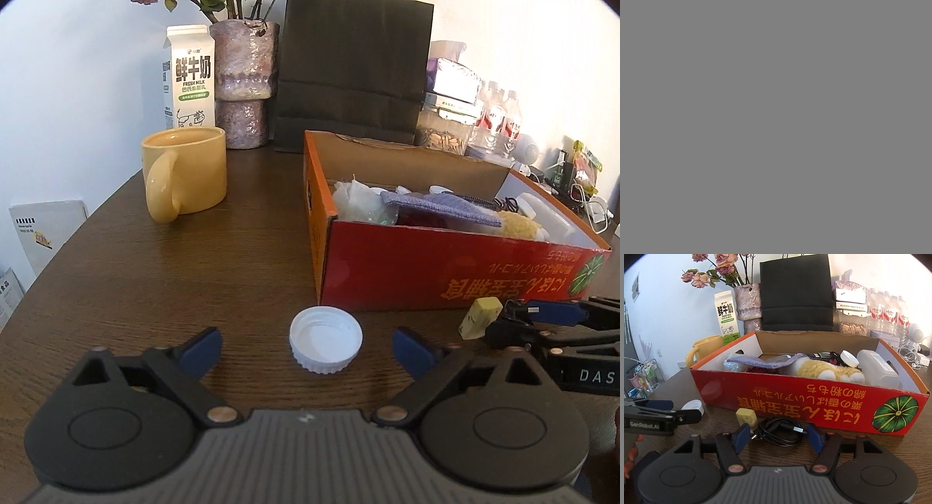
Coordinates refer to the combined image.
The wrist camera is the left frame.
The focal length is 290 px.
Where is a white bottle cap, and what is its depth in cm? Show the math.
Location: (325, 341)
Edge pixels: (288, 340), (362, 340)
Span in pixels = 362 − 288 = 74 px
Real span ≈ 4.2 cm
Depth = focal length × real span / span in pixels = 290 × 4.2 / 74 = 16.5 cm
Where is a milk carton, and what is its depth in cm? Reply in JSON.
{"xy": [190, 78], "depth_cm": 35.7}
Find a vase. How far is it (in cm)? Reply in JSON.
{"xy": [244, 85], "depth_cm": 41.1}
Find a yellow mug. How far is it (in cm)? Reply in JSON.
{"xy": [184, 175], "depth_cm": 25.7}
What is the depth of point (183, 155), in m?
0.245
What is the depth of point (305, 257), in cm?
24.3
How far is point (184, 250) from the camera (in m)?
0.240
